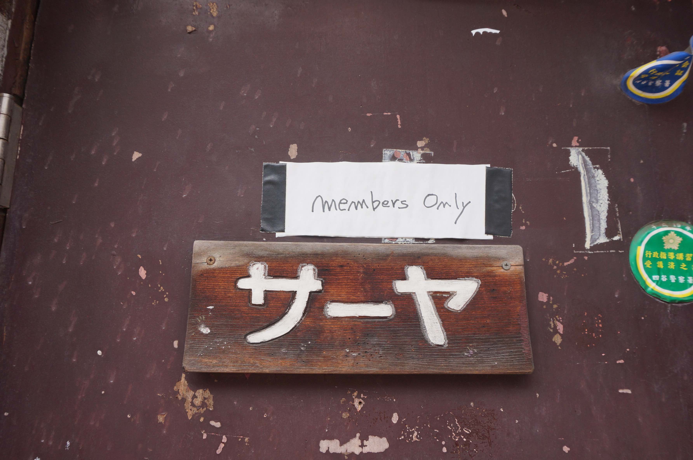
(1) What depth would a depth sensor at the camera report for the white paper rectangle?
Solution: Seen from the camera, the white paper rectangle lies at a depth of 35.5cm.
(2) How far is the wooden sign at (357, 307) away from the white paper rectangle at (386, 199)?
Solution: The estimated distance from the white paper rectangle at (386, 199) to the wooden sign at (357, 307) is 9.8cm.
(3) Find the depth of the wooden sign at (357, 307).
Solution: Measured from the camera, the wooden sign at (357, 307) is 33.1cm away.
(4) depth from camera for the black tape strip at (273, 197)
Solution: The camera sees the black tape strip at (273, 197) at a depth of 35.3cm.
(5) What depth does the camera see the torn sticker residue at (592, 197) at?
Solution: The camera is separated from the torn sticker residue at (592, 197) by 36.1cm.
